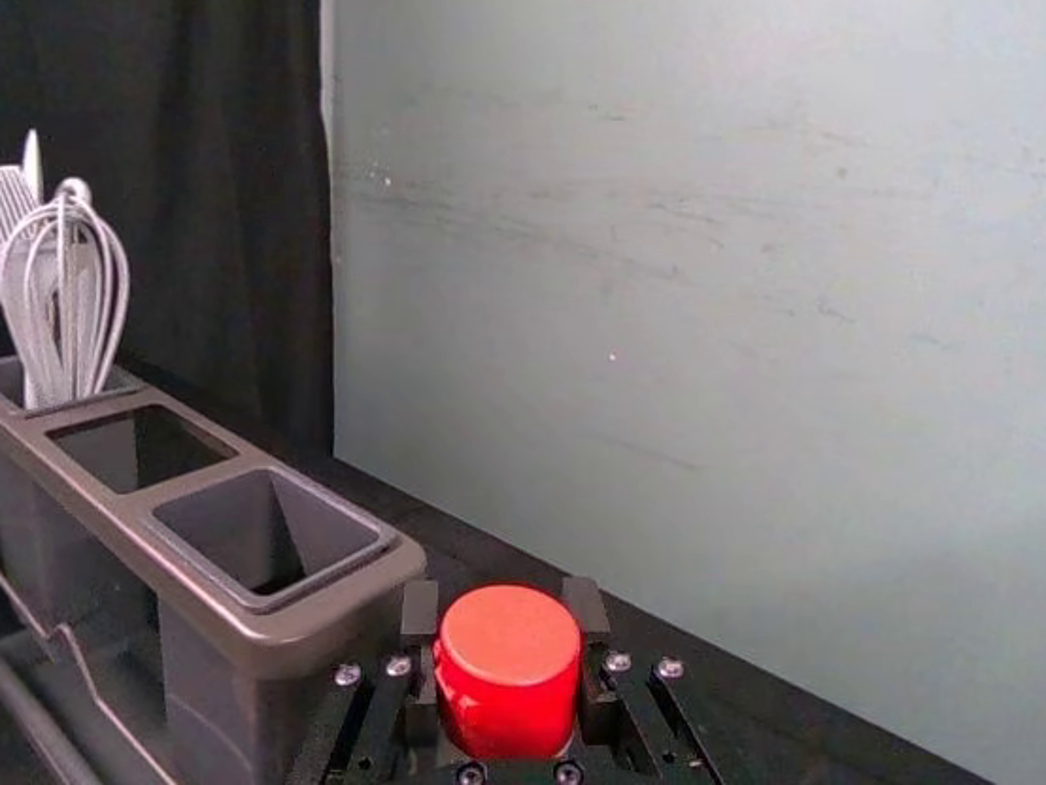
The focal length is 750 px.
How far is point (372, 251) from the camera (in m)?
0.955
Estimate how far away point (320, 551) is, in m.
0.240
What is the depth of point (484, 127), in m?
0.807
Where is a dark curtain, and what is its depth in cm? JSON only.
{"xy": [93, 50], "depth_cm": 80.3}
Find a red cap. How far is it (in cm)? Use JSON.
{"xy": [510, 650], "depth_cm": 13.4}
